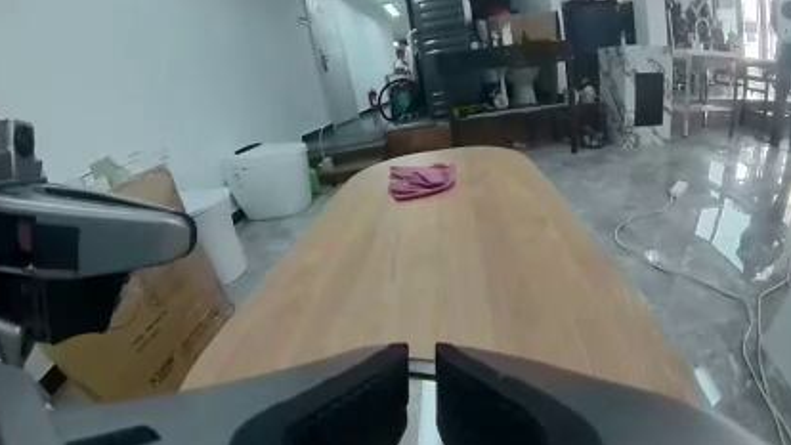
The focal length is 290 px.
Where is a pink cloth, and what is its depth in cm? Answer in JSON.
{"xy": [425, 182], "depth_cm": 62.5}
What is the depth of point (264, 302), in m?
0.354
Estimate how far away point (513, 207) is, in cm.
48.2
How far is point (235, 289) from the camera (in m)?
1.196
